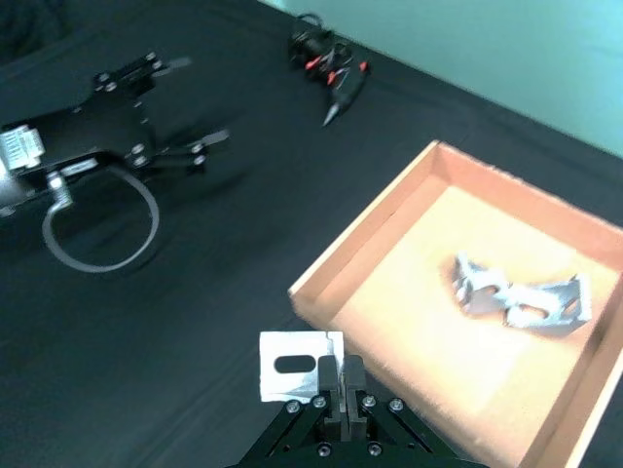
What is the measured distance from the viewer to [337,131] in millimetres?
432

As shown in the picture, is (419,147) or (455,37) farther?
(455,37)

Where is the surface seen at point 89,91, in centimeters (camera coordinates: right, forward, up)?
(-29.4, 50.5, 19.1)

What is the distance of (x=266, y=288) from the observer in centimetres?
32.9

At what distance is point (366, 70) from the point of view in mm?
481

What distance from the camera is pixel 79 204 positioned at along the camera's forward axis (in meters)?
0.393

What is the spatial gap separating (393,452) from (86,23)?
74.4 cm

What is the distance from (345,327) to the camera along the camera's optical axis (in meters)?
0.304

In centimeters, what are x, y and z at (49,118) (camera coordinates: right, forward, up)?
(-18.9, 27.5, 8.4)

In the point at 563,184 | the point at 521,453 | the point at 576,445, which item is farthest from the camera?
the point at 563,184

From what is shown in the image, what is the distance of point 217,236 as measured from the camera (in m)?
0.362

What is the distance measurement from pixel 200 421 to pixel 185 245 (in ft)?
0.509

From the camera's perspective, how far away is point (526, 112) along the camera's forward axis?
70.4cm

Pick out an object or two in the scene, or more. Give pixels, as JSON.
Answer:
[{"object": "held angle iron", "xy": [299, 365]}]

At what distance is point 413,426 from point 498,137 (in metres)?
0.372

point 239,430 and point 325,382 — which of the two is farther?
point 239,430

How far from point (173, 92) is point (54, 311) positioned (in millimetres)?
302

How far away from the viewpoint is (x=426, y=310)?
0.306m
